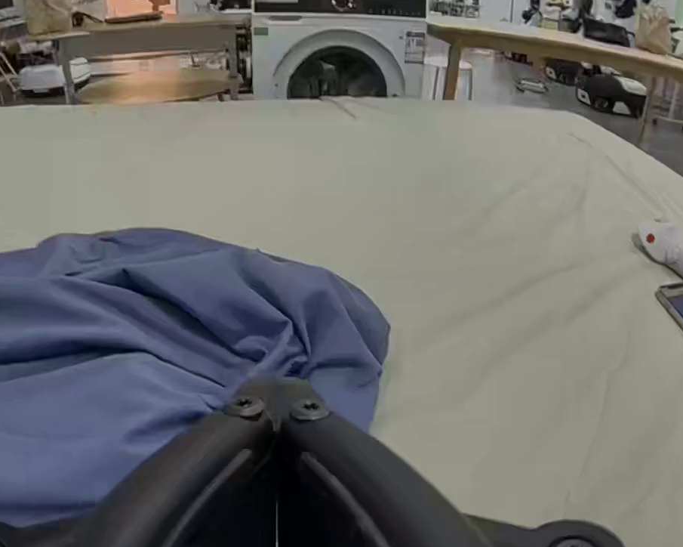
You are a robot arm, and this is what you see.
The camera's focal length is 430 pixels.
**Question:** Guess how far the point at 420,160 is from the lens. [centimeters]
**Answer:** 66cm

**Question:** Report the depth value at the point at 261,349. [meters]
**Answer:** 0.27m

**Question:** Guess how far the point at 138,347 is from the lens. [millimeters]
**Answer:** 259mm

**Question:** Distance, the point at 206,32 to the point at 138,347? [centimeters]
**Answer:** 140cm

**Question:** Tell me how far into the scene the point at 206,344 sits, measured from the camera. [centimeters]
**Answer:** 27cm

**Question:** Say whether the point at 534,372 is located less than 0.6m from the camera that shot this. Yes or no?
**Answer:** yes

